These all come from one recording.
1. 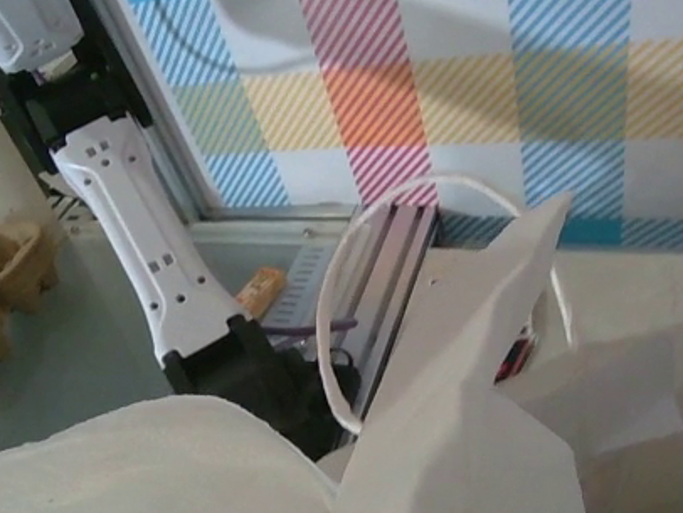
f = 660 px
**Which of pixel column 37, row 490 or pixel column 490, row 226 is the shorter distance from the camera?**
Pixel column 37, row 490.

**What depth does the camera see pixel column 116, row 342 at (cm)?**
About 66.8 centimeters.

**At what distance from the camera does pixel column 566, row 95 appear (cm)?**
About 56.5 centimeters.

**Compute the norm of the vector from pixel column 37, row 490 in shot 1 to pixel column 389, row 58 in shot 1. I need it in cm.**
About 56.0 centimeters.

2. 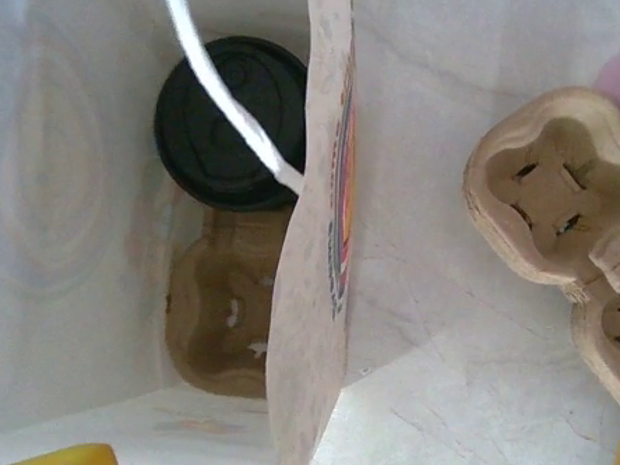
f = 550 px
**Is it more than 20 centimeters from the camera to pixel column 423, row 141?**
Yep.

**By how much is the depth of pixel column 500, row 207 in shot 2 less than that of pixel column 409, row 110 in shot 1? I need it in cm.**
30.2 centimeters.

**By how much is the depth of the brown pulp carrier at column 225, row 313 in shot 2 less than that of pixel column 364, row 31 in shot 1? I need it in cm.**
20.2 centimeters.

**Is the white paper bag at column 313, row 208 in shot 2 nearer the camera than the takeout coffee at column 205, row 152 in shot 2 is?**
Yep.

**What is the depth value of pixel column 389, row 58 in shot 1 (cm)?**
About 59.2 centimeters.

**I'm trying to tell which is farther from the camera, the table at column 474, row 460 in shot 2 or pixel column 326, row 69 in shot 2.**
The table at column 474, row 460 in shot 2.

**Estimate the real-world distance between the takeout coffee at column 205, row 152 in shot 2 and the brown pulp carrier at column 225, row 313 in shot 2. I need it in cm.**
About 14.1 centimeters.

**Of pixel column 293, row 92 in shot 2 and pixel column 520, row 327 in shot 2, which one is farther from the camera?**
Pixel column 520, row 327 in shot 2.

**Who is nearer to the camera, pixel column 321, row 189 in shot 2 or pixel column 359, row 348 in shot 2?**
Pixel column 321, row 189 in shot 2.

